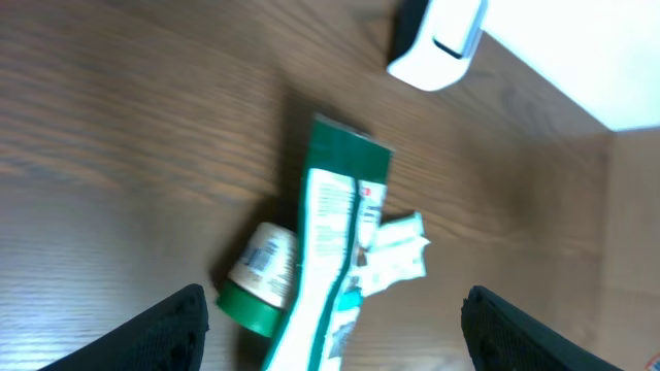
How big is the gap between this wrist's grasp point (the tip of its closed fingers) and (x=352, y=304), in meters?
0.27

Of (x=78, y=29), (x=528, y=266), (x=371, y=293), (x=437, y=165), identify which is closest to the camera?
(x=78, y=29)

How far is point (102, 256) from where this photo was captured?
26.0 cm

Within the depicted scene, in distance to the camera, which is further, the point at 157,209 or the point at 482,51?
the point at 482,51

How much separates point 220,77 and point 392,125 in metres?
0.22

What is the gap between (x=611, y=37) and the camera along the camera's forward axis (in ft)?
1.80

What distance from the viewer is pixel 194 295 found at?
0.09m

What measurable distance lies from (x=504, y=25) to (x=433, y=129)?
23.8 cm

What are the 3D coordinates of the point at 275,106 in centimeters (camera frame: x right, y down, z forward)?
(-5.8, -8.1, 34.4)

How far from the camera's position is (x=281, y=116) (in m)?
0.35

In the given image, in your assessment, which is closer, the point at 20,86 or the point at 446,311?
the point at 20,86

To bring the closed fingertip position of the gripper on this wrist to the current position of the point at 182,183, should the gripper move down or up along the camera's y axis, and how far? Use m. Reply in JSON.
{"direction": "up", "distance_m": 0.035}

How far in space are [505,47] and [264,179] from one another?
1.718 feet

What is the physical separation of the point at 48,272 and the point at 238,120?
190 millimetres

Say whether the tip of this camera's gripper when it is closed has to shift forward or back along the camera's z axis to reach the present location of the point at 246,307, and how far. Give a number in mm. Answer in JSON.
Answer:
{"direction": "forward", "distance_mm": 173}

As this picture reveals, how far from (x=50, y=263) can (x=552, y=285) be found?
83.3 centimetres

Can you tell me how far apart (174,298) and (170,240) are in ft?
0.75

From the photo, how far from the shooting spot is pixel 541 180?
677 mm

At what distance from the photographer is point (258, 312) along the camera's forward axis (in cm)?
26.8

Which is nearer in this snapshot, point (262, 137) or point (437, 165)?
point (262, 137)

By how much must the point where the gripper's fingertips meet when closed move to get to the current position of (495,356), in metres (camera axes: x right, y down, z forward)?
(0.040, 0.008, -0.015)

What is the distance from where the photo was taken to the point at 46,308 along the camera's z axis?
0.24 meters

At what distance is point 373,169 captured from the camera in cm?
34.7

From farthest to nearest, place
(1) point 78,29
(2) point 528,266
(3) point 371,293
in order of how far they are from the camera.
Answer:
1. (2) point 528,266
2. (3) point 371,293
3. (1) point 78,29

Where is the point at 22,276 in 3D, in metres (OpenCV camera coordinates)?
(-0.219, 0.064, 0.234)

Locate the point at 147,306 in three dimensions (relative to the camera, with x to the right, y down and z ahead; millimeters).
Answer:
(-155, 101, 279)

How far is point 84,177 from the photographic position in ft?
0.83
